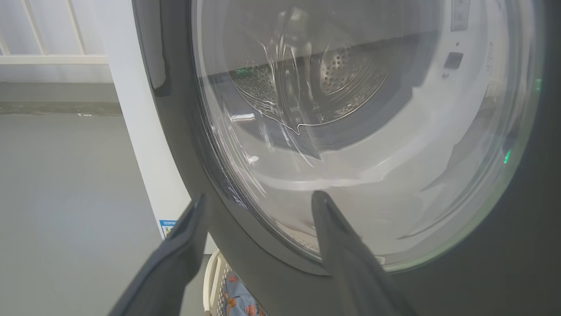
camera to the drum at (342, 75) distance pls about 40.9 cm
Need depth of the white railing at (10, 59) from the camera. about 91.9 cm
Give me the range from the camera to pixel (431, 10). about 33.9 cm
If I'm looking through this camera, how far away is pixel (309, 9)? about 35.7 cm
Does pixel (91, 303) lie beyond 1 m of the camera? no
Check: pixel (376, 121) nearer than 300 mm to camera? no
